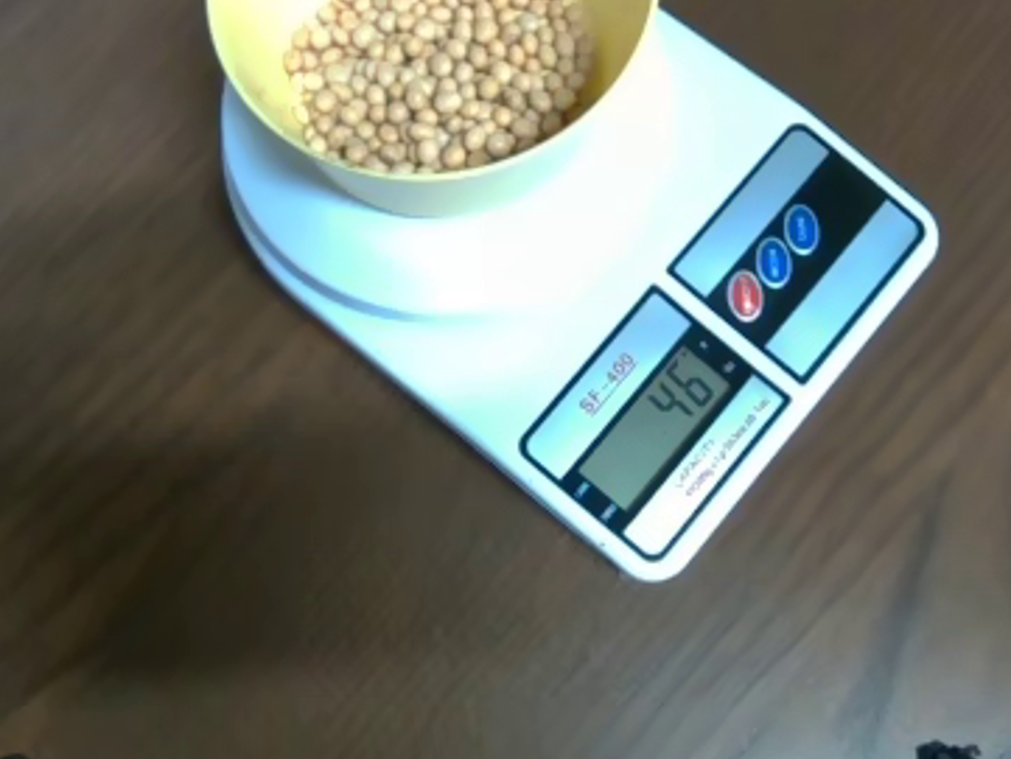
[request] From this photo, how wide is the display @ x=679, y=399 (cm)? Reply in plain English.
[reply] The real width of the display @ x=679, y=399 is roughly 2.0 cm.
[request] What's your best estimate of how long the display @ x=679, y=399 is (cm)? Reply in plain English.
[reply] The true length of the display @ x=679, y=399, not its pixel size, is 5.1 cm.
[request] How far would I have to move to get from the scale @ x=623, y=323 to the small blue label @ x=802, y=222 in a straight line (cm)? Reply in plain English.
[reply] The scale @ x=623, y=323 and the small blue label @ x=802, y=222 are 6.7 cm apart.
